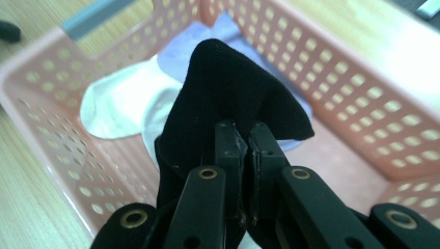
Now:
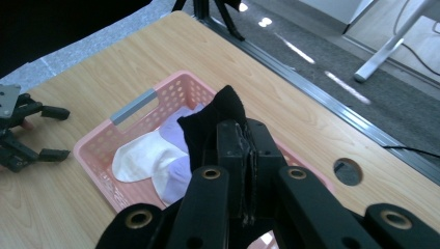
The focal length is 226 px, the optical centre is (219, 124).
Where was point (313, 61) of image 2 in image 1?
out of view
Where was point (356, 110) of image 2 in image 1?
hidden
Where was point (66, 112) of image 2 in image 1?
[15, 28]
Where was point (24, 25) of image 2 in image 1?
out of view
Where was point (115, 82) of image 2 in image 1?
out of view
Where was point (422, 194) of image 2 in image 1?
out of view
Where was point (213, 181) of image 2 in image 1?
on the gripper
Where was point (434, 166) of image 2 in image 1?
out of view
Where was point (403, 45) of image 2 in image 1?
out of view
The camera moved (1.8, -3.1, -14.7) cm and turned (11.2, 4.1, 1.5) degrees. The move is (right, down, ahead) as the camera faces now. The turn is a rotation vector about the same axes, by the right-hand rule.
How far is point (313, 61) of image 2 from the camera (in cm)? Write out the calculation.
Match in image 1: out of view, so can't triangulate
Depth by eye ≈ 135.2 cm
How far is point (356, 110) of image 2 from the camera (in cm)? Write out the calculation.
Match in image 1: hidden, so can't triangulate
Depth by eye ≈ 118.8 cm
